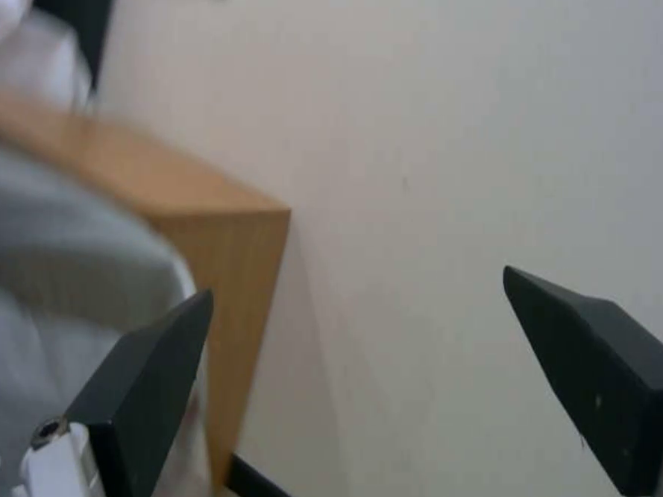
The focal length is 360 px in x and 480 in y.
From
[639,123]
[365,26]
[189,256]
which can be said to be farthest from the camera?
[365,26]

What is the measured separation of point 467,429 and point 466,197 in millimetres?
282

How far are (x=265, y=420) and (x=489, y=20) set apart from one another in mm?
645

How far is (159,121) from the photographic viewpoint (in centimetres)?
73.1

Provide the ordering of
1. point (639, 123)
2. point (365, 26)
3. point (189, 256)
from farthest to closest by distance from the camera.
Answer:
point (365, 26) → point (639, 123) → point (189, 256)

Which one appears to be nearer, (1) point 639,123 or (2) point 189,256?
(2) point 189,256

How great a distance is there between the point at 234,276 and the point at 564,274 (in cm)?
48.2

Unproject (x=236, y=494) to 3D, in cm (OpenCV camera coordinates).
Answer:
(-18.9, 36.9, 72.0)

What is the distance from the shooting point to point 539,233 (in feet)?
1.77

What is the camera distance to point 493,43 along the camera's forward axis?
1.789 feet

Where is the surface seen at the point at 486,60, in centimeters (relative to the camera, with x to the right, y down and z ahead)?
(23.4, -21.3, 54.9)

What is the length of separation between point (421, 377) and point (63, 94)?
0.76 meters

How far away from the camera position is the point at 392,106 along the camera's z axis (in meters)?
0.60

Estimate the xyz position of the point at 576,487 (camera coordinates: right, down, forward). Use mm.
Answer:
(373, 273, 546)

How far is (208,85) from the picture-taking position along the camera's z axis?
695mm

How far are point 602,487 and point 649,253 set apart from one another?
267 millimetres

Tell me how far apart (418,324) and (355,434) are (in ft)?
0.62

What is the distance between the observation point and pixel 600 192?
0.51 meters

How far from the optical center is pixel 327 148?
633mm

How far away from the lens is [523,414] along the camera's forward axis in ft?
1.85

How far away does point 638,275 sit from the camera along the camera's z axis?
0.51m

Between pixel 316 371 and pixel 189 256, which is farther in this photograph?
pixel 316 371

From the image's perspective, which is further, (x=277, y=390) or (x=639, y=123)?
(x=277, y=390)
